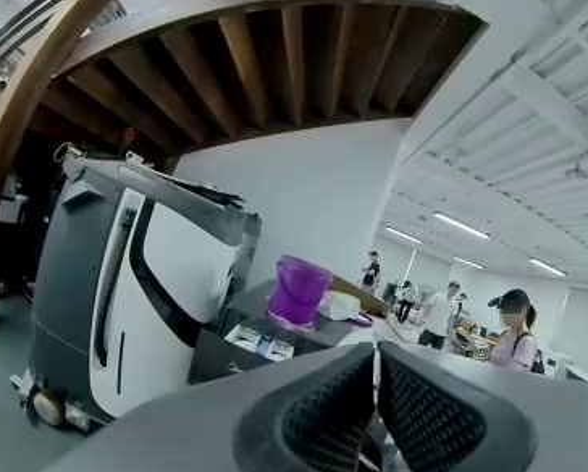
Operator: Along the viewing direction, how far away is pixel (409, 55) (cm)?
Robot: 121.4 cm.
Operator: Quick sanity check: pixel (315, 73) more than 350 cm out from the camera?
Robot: No.
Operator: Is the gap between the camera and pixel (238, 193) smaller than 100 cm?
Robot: No.
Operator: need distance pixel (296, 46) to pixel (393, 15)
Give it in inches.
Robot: 21.5 in.
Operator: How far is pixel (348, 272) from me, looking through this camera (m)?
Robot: 2.032 m.
